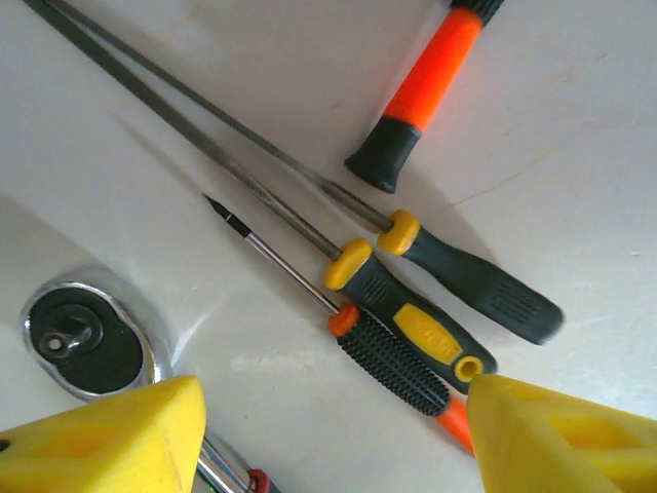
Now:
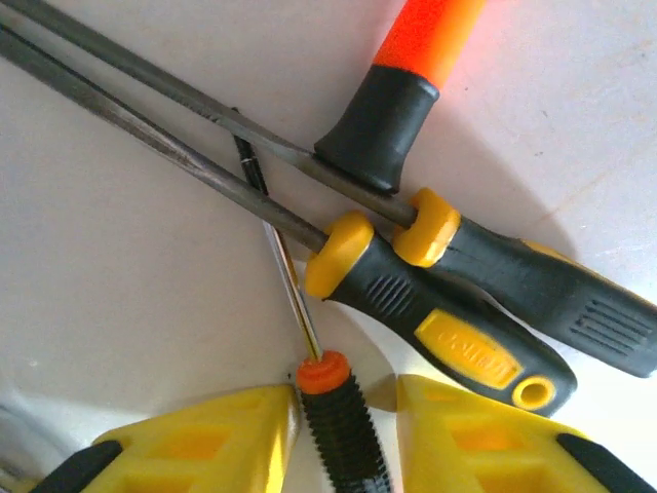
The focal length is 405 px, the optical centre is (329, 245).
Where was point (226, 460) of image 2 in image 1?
on the gripper
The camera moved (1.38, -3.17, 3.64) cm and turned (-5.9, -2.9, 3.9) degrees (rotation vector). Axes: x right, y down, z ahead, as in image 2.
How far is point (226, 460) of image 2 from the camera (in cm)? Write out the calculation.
Match in image 1: it moves with the camera, so can't triangulate
Depth: about 5.9 cm
